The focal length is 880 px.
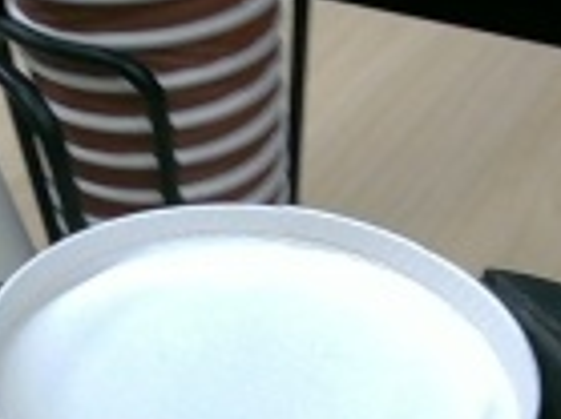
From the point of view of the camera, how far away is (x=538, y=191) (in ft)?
1.286

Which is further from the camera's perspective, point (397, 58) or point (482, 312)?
point (397, 58)

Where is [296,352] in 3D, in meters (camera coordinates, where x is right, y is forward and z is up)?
(0.001, 0.082, -0.013)

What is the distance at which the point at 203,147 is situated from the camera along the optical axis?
0.275 meters

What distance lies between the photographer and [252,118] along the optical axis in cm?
28.6

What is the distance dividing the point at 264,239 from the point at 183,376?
0.072ft

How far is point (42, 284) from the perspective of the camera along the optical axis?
0.277ft

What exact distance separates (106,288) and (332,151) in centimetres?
33.9

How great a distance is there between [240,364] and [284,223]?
0.067 feet

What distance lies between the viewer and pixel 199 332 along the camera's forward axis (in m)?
0.084

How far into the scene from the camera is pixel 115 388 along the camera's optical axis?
0.251ft

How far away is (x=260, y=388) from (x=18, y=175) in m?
0.367

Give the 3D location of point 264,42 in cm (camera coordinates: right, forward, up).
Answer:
(-0.6, 27.4, 5.1)

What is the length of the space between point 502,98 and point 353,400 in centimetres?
38.9

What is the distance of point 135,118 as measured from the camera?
0.263 metres

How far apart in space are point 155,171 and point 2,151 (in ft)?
0.637

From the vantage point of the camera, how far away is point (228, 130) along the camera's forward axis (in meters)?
0.278

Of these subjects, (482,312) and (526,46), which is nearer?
(482,312)

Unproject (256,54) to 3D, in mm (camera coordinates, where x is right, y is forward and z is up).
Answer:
(-8, 271, 47)

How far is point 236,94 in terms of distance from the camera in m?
0.274
